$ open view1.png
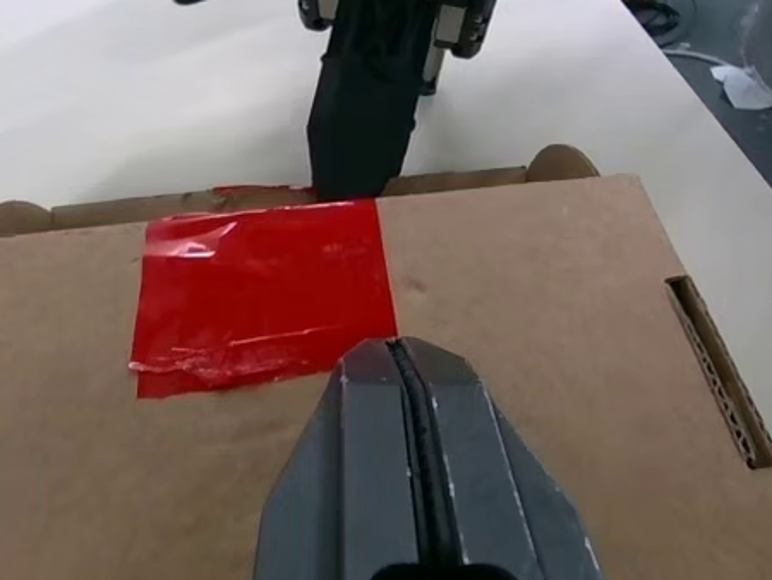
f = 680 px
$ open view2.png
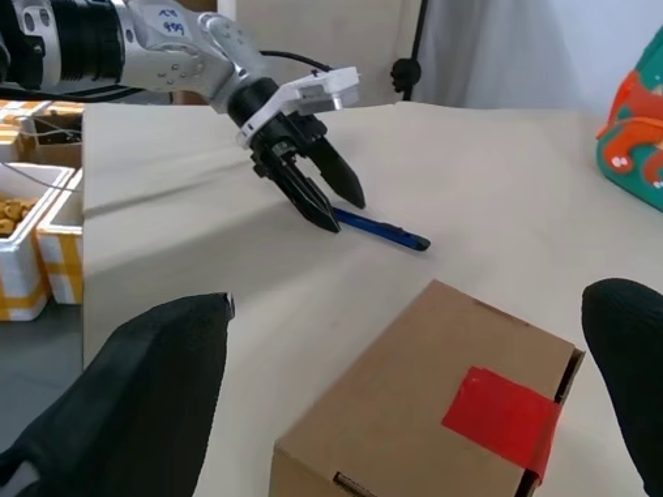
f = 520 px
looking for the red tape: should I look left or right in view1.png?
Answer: left
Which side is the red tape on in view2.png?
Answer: right
